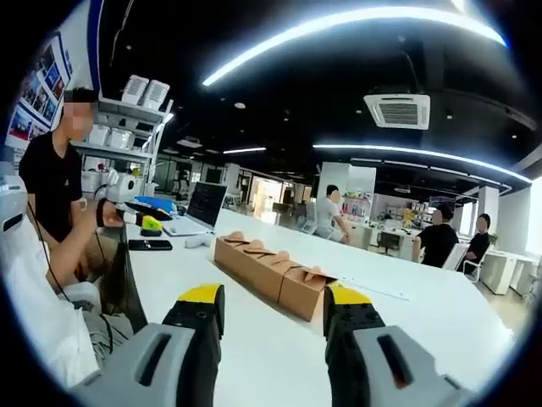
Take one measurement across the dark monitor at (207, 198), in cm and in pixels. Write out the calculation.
True span ≈ 21.9 cm
Opposite edges: (200, 221), (212, 184)
Span in pixels = √((212 − 200)² + (221 − 184)²) = 39 px
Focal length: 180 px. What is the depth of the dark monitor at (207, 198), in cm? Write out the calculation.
Distance = focal length × true span ÷ span in pixels = 180 × 21.9 ÷ 39 = 101.1 cm
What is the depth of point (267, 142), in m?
4.89
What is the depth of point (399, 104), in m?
1.57
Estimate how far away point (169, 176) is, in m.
5.19
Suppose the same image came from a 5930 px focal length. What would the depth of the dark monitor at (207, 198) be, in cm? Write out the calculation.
Distance = focal length × true span ÷ span in pixels = 5930 × 21.9 ÷ 39 = 3329.9 cm
